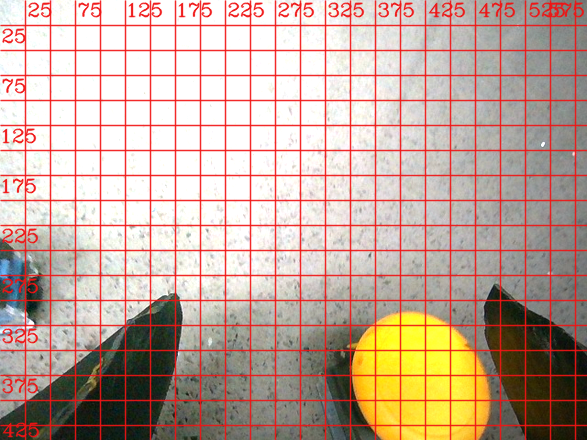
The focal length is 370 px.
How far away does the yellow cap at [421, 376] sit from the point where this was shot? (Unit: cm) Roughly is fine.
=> 10
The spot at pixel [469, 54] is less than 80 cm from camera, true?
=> yes
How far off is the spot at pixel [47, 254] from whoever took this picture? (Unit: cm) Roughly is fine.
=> 18
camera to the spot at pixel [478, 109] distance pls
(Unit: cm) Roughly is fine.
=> 31
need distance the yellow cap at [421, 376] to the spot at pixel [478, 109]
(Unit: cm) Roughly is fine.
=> 27
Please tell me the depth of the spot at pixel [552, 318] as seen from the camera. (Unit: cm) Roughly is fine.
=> 20
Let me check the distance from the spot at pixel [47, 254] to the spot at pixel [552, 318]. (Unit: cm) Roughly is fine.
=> 27
